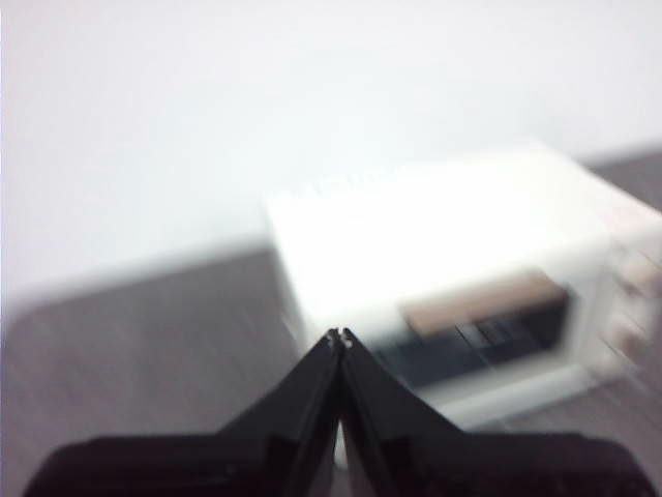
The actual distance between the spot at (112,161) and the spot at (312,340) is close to 20.2 inches.
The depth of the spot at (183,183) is 30.5 inches.
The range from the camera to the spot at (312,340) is 15.4 inches.
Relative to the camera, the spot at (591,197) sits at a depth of 19.4 inches.
